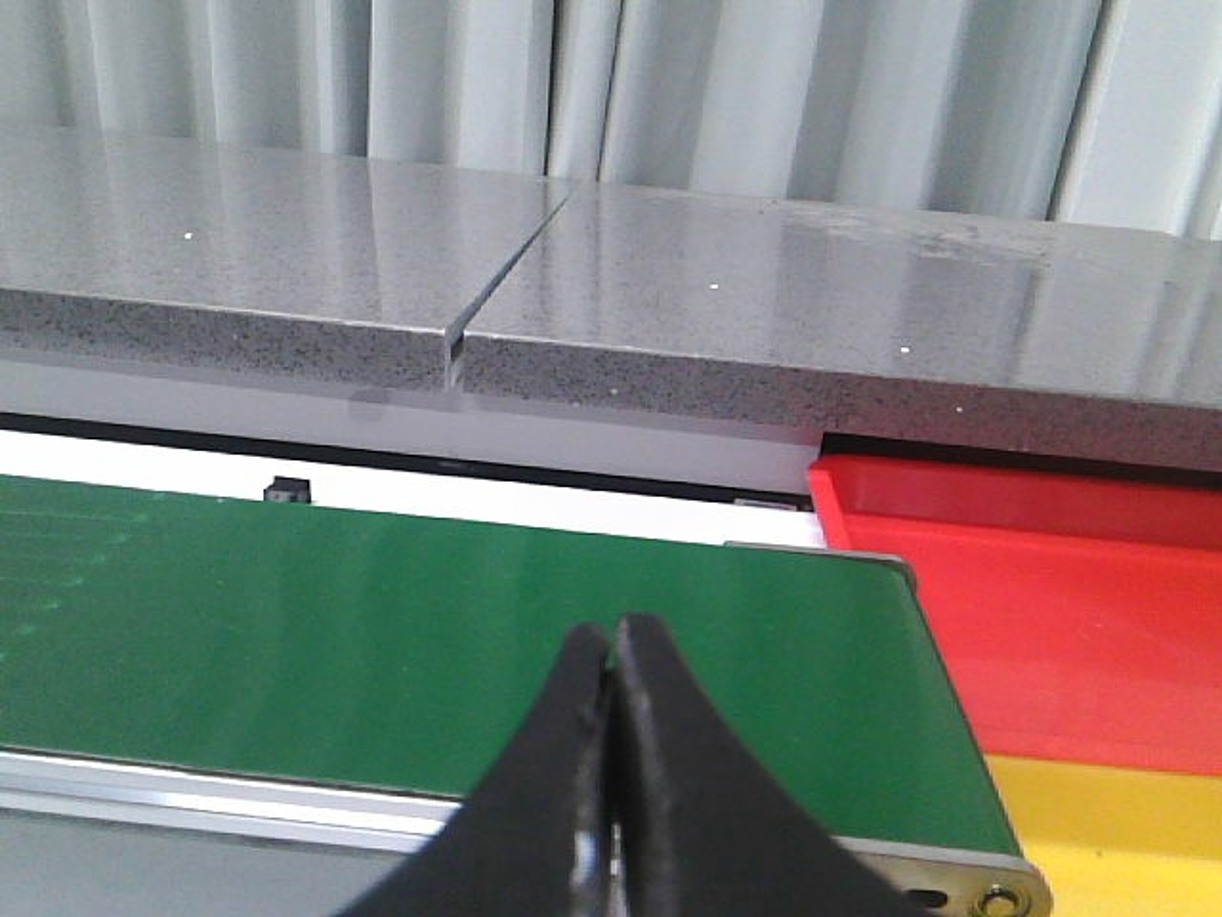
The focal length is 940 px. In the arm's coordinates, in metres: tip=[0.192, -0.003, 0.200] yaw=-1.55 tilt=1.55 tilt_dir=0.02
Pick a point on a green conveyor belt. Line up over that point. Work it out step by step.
Green conveyor belt: pixel (188, 631)
Where the gripper would land: below the picture
Error right in the picture ~ -0.136 m
Error up in the picture ~ 0.170 m
Picture right, in the arm's axes = (cos(yaw), sin(yaw)) = (cos(-1.55), sin(-1.55)) = (0.021, -1.000)
Picture up, in the arm's axes = (-sin(yaw), cos(yaw)) = (1.000, 0.021)
Move = error right * picture right + error up * picture up = -0.136 * (0.021, -1.000) + 0.170 * (1.000, 0.021) = (0.167, 0.140) m
Target = tip + move = (0.192, -0.003) + (0.167, 0.140) = (0.359, 0.137) m
Length of the move = sqrt(0.167**2 + 0.140**2) = 0.218 m
Lined up already (within 0.02 m)? 0.218 >= 0.02, so no
